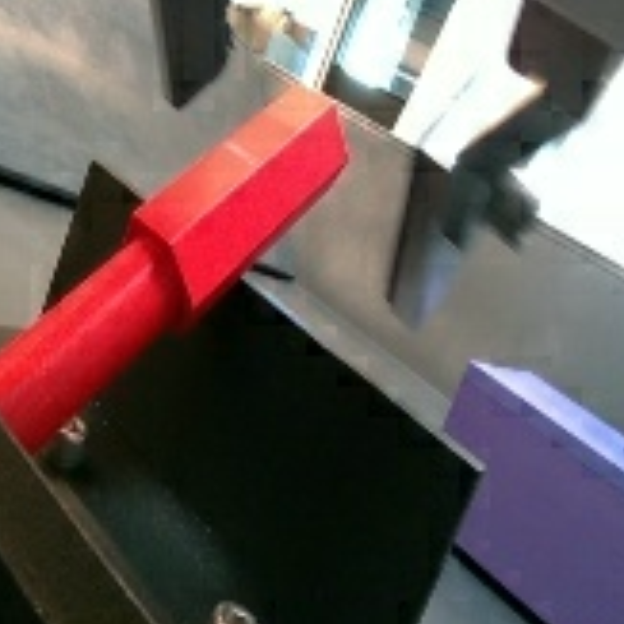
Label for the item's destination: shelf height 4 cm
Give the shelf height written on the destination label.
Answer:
4 cm
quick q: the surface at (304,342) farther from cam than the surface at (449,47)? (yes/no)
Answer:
No
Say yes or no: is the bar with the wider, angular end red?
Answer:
yes
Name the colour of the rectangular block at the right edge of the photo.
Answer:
purple
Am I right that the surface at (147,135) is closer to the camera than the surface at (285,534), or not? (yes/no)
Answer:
No
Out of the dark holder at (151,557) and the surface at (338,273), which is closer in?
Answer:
The dark holder at (151,557)
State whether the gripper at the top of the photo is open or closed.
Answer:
open
